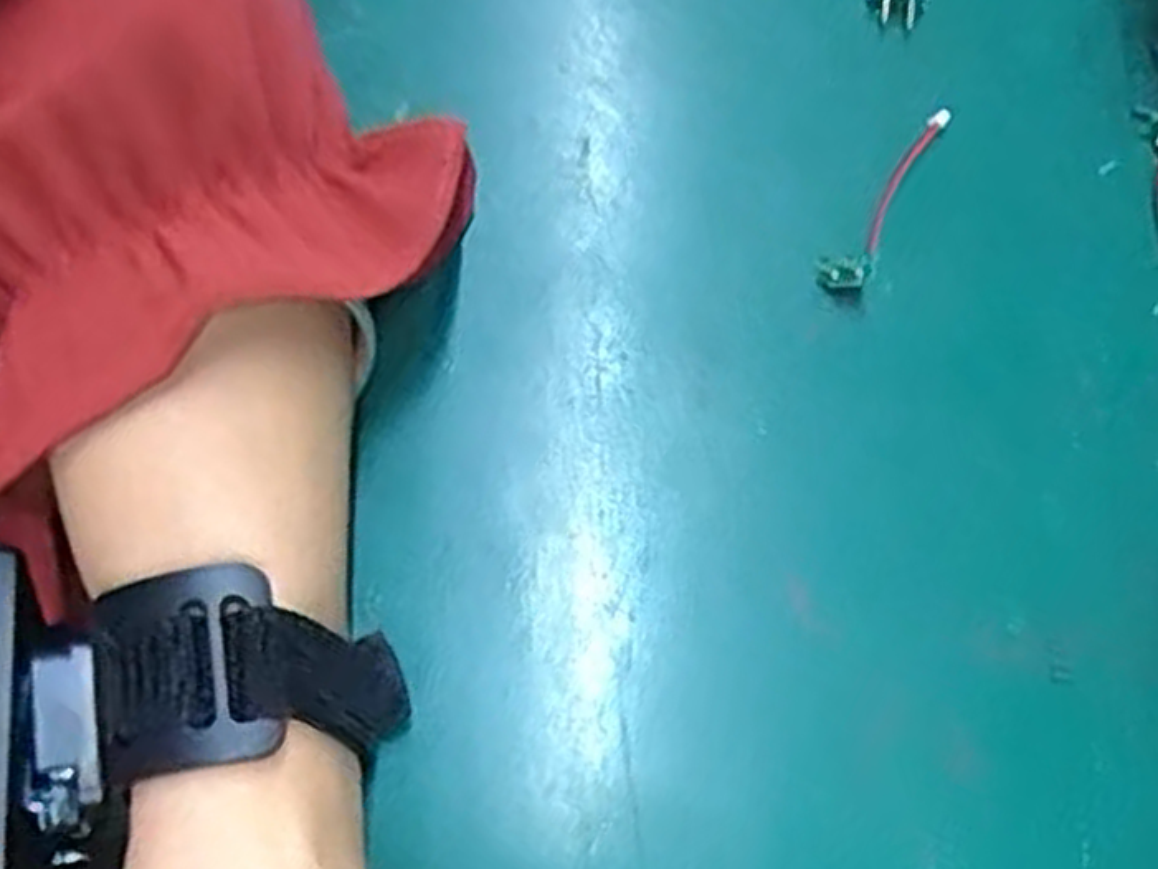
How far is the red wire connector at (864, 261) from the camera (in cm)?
31.4
